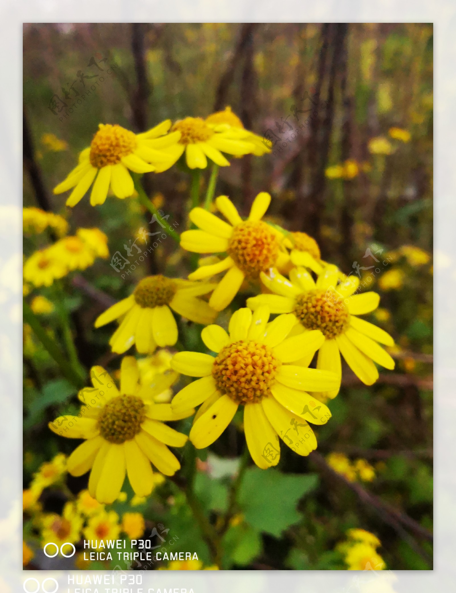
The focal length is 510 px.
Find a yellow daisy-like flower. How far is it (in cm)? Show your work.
Pixel: (255, 385)
Endpoints: (178, 353), (324, 423)
Size in the image = √((324 − 178)² + (423 − 353)²) = 162 px
Physical size ≈ 2.3 cm
Depth = focal length × physical size ÷ size in the image = 510 × 2.3 ÷ 162 = 7.2 cm
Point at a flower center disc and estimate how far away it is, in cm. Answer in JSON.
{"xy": [245, 371], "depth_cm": 7.2}
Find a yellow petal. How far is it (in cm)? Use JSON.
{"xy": [260, 436], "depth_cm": 7.2}
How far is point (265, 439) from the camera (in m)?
0.072
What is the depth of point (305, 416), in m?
0.072
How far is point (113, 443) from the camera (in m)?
0.080
